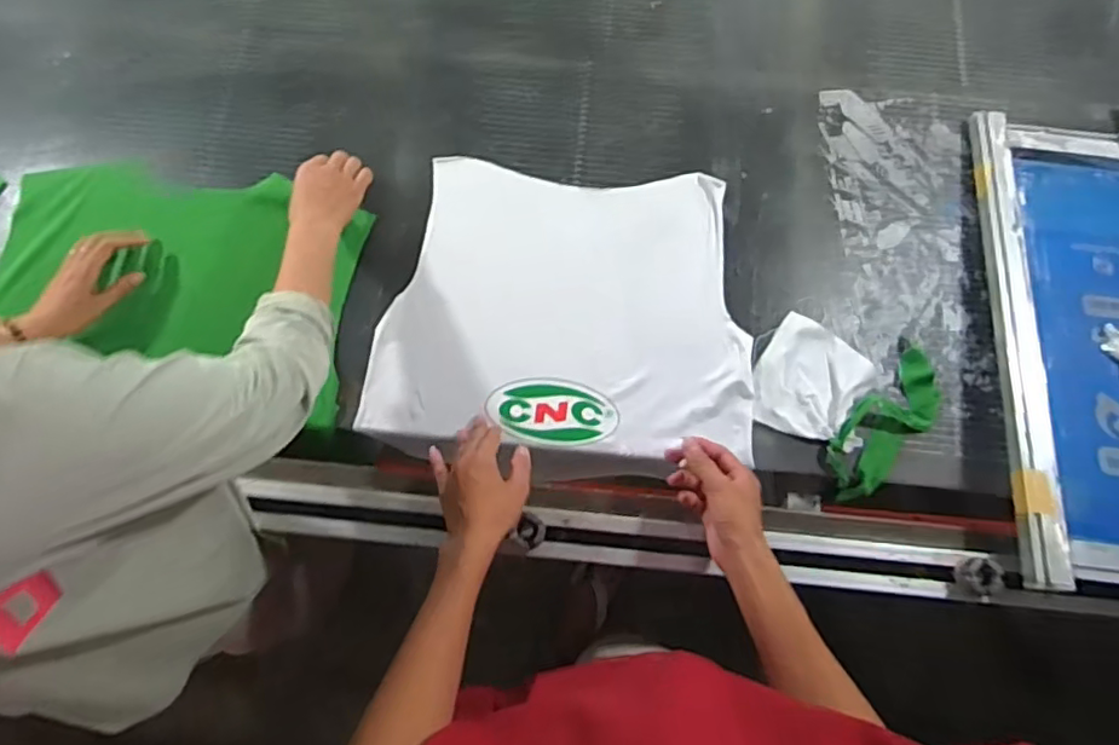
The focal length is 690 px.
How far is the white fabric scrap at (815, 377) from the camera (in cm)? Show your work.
Edges: (840, 337), (776, 430)
Physical size: about 13.4 cm
Apparent size = sqrt((840 - 776)^2 + (430 - 337)^2) = 113 px
Depth = focal length * physical size / apparent size = 690 * 13.4 / 113 = 81.8 cm
